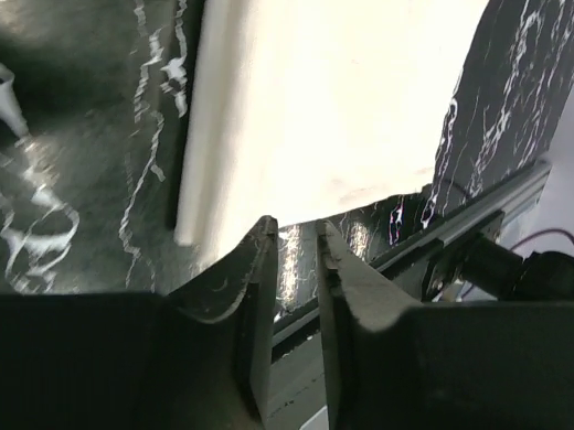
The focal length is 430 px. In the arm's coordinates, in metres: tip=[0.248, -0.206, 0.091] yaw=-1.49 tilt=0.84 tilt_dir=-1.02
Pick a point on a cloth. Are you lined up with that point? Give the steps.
Cloth: pixel (344, 8)
Going straight down, the gripper lands at: (175, 147)
Gap right in the image: about 0.111 m
Gap up in the image: about 0.050 m
Image right, in the arm's axes = (cos(yaw), sin(yaw)) = (cos(-1.49), sin(-1.49)) = (0.081, -0.997)
Image up, in the arm's axes = (-sin(yaw), cos(yaw)) = (0.997, 0.081)
Move = gap right * image right + gap up * image up = 0.111 * (0.081, -0.997) + 0.050 * (0.997, 0.081) = (0.059, -0.107) m
New position = tip + move = (0.248, -0.206) + (0.059, -0.107) = (0.307, -0.313) m
Distance to move = sqrt(0.059^2 + (-0.107)^2) = 0.122 m
Lined up (within 0.02 m)? 0.122 >= 0.02, so no
